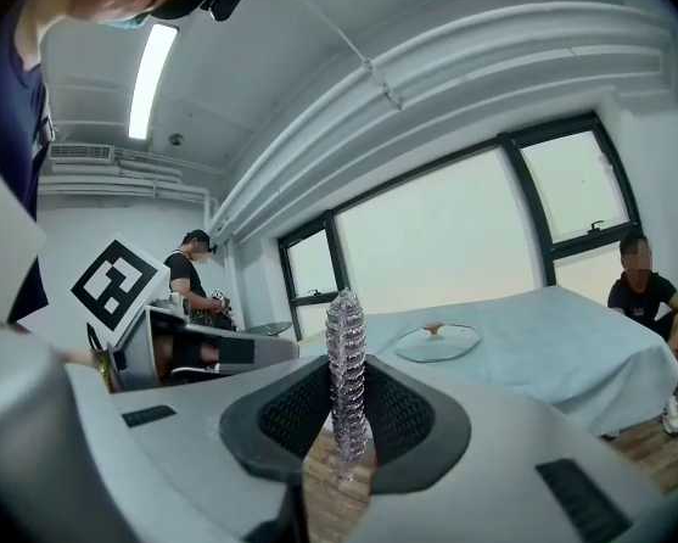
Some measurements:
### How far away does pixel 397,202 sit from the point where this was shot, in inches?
59 inches

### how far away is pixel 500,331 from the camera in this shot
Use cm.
48 centimeters

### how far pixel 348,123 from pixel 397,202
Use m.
0.76 meters

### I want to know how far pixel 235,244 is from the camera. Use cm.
265 centimeters

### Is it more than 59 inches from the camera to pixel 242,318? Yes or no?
yes

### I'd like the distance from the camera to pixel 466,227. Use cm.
117 centimeters

